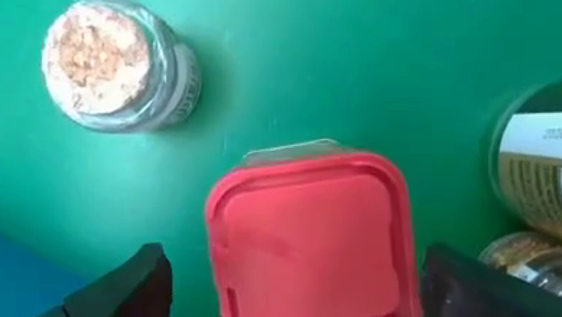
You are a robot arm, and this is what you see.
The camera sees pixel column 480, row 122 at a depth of 7.4 inches.
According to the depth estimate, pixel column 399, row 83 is 7.3 inches from the camera.
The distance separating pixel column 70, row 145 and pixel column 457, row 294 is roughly 6.2 inches.
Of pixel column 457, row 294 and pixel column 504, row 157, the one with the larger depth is pixel column 504, row 157.
